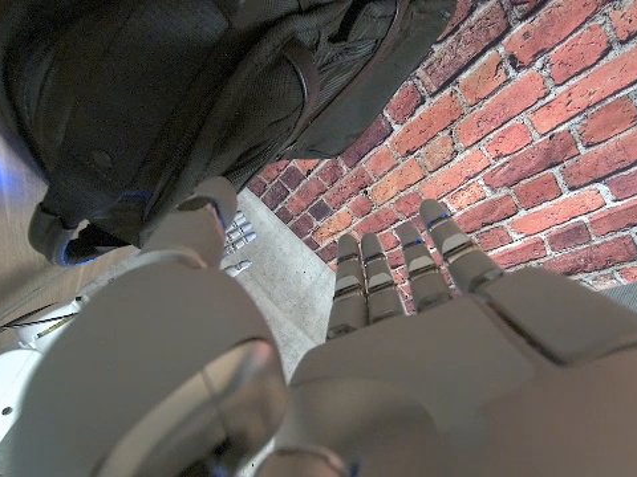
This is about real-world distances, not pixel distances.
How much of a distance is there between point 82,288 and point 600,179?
1213 mm

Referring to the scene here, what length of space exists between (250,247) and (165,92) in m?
0.972

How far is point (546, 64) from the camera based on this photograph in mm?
513

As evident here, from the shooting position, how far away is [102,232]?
1.051ft

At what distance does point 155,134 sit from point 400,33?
0.955 feet

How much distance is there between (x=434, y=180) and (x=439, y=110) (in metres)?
0.165

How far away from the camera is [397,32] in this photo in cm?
30.7

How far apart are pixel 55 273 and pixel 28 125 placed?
0.482 metres

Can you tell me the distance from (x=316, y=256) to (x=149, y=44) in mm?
1102

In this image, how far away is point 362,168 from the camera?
0.845 m

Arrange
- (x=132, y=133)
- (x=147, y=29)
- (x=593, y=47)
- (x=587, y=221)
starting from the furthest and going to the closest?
(x=587, y=221) → (x=593, y=47) → (x=132, y=133) → (x=147, y=29)

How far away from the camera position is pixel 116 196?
217 millimetres

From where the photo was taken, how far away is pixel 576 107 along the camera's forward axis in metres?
0.526

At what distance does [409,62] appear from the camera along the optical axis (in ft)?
1.339

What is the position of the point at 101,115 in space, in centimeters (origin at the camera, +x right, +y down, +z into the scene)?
(-12.7, -6.7, 19.1)

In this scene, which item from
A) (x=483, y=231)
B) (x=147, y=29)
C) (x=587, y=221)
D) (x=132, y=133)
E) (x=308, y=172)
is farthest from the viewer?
(x=308, y=172)

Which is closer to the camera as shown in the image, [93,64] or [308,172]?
[93,64]

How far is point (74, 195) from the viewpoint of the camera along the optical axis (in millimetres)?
214

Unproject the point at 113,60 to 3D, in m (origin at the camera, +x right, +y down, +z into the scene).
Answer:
(-0.112, -0.090, 0.177)

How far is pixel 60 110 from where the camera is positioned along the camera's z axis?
18.9 cm

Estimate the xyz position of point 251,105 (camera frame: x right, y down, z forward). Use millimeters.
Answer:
(-38, -72, 180)

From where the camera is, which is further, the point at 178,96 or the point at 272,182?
the point at 272,182

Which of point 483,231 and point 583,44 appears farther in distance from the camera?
point 483,231
